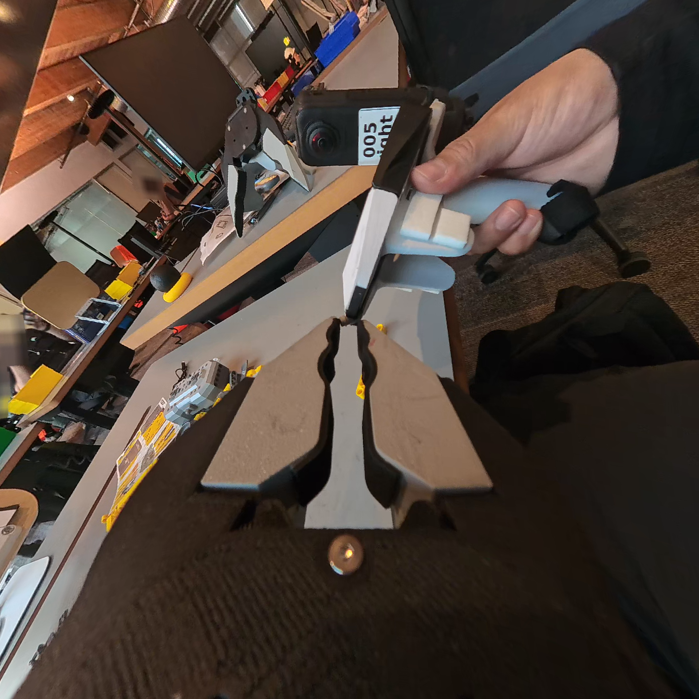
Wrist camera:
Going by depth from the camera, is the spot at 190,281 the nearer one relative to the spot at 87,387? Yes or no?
Yes.
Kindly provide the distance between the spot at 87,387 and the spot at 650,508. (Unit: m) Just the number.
2.031
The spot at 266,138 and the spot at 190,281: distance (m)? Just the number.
0.296
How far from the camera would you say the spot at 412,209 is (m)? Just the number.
0.154
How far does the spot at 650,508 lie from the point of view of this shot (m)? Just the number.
0.187
